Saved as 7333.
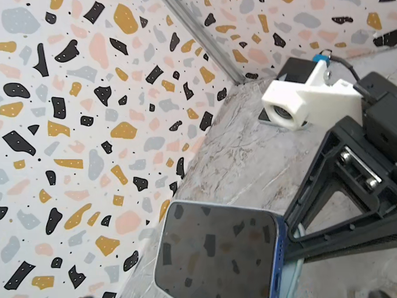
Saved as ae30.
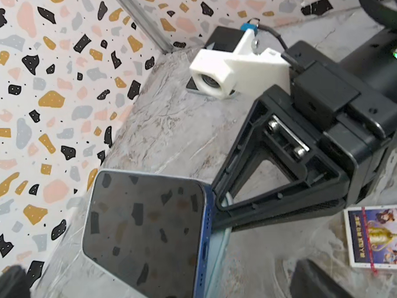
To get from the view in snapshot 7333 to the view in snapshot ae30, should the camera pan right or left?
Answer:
Right.
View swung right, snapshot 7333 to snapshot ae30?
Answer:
Yes.
